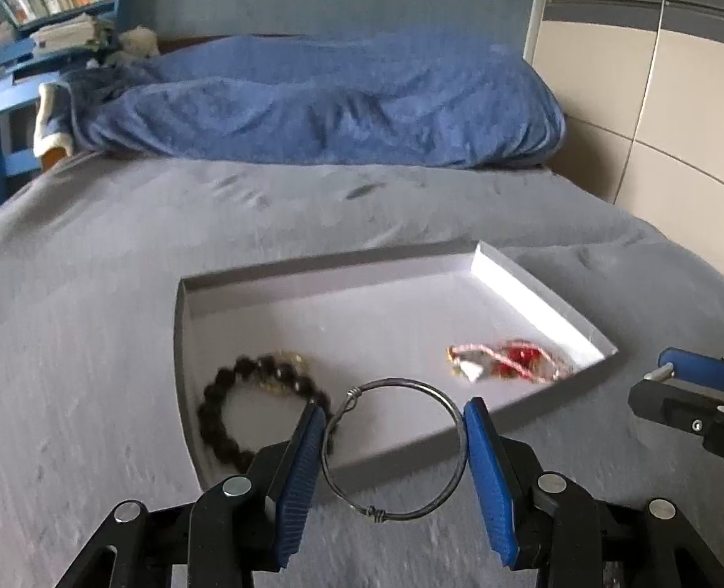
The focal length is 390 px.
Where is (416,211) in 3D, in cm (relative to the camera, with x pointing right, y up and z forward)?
(7.7, 12.0, 54.8)

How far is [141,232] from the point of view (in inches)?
16.94

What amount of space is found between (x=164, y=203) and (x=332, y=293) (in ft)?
1.159

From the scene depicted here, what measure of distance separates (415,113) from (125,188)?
0.686m

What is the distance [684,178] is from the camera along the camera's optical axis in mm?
953

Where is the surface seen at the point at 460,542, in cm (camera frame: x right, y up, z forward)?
(4.7, -12.3, 15.8)

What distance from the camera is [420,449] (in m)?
0.179

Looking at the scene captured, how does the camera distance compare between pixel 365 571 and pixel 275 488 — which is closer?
pixel 275 488

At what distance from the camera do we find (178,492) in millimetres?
169

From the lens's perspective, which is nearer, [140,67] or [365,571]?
[365,571]

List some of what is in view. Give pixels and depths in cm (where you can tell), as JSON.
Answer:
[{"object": "thin silver wire bangle", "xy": [374, 515]}, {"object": "beige wardrobe", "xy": [708, 92]}, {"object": "grey tray", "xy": [396, 467], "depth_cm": 17.9}, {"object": "black bead bracelet", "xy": [215, 401]}, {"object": "blue duvet", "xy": [320, 105], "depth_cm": 82.6}]

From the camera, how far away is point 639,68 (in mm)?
1020

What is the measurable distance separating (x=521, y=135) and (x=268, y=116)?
0.610 meters

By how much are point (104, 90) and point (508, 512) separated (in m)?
1.117

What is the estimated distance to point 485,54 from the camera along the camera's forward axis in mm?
922

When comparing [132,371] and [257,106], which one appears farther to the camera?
[257,106]

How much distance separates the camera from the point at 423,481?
0.189m

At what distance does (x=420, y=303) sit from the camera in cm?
33.7
